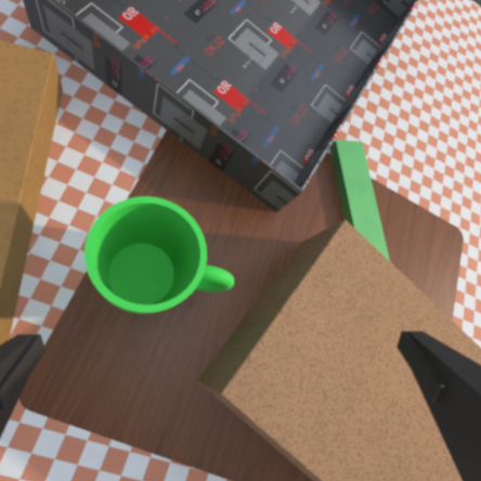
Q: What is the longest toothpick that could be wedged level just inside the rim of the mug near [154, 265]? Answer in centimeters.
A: 6.4
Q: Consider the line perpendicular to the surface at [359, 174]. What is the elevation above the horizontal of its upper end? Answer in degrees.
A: 90
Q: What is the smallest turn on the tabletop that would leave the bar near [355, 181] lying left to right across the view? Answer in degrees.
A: 82
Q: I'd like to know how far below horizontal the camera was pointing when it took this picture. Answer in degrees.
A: 65
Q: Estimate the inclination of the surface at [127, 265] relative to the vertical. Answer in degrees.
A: 90
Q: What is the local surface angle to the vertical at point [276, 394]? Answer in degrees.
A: 90
